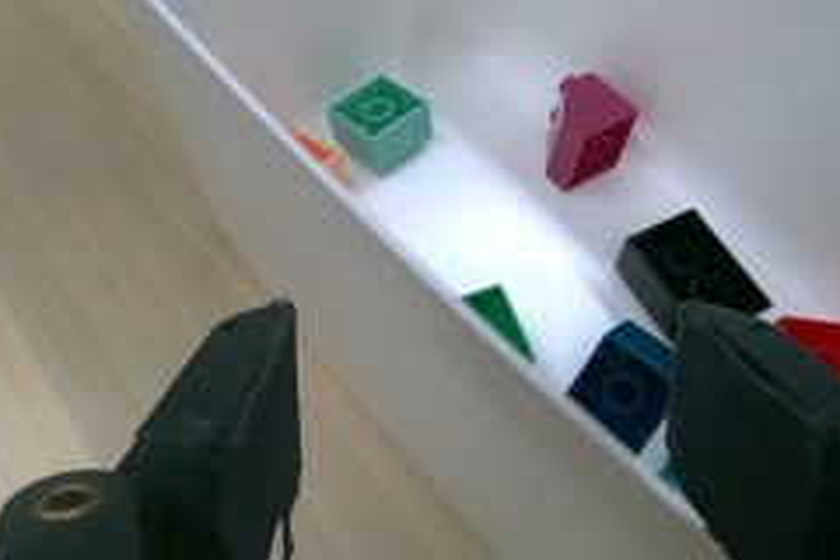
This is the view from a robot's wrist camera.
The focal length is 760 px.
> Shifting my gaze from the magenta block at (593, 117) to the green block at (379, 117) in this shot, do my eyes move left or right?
left
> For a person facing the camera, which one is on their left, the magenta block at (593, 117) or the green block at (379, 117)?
the magenta block
